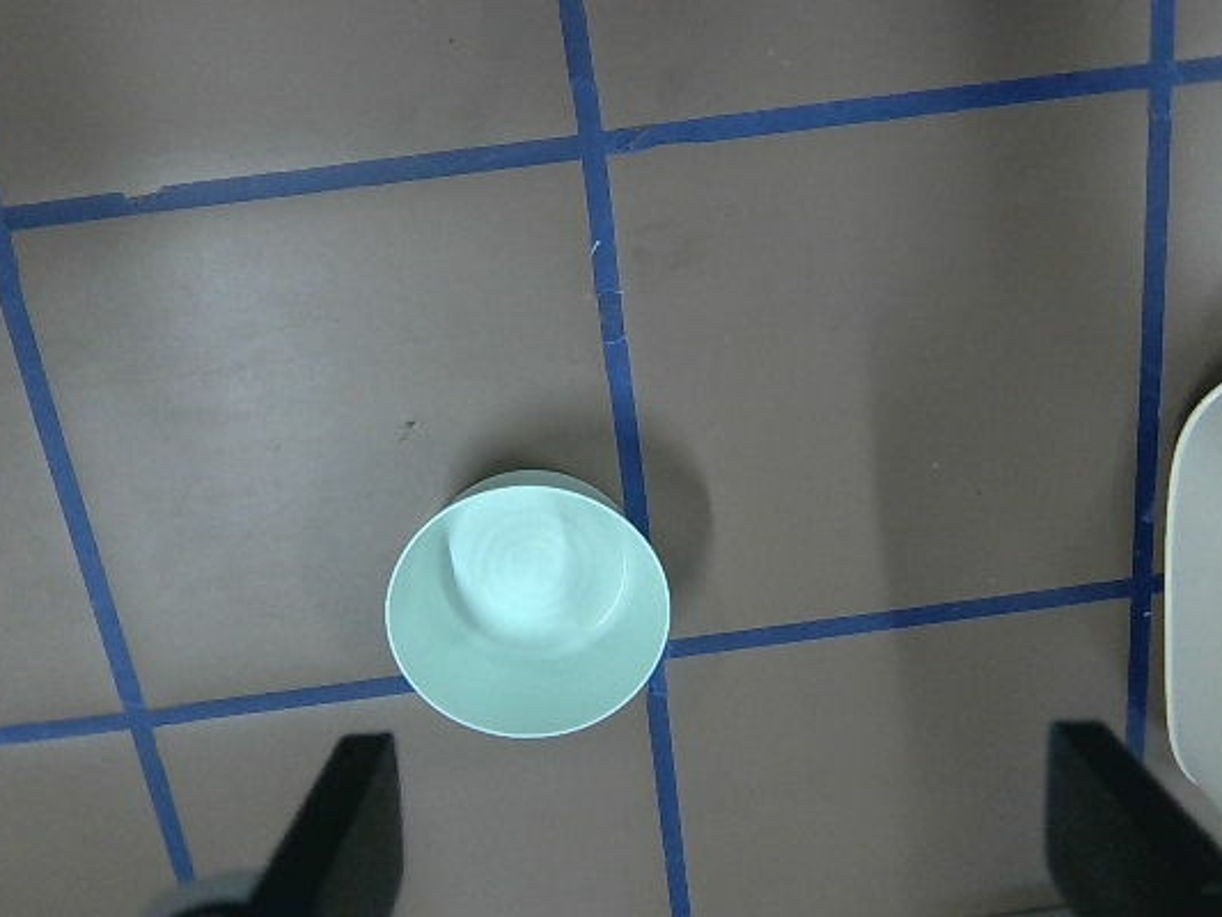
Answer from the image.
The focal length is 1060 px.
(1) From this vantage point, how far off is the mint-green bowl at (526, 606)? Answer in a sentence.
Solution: The depth of the mint-green bowl at (526, 606) is 48.9 cm.
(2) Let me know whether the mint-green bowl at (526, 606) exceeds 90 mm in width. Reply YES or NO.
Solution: YES
